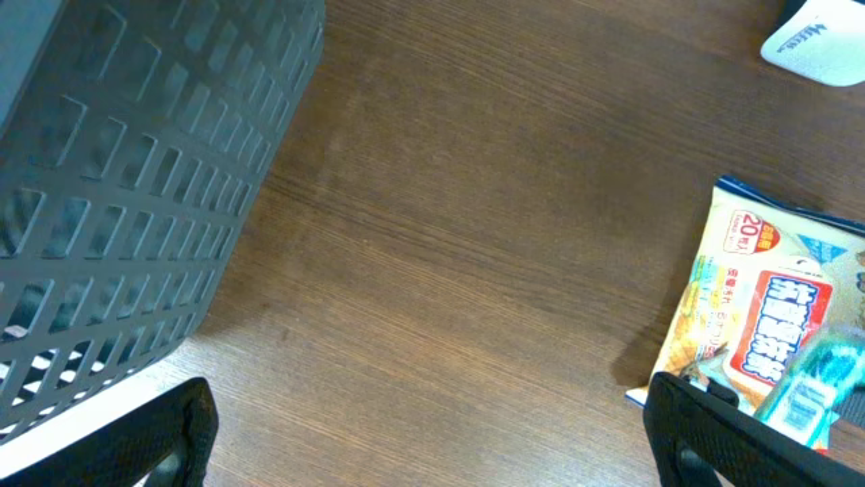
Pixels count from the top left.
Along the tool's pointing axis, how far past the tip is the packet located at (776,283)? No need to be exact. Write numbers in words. twenty-four centimetres
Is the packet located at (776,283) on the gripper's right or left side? right
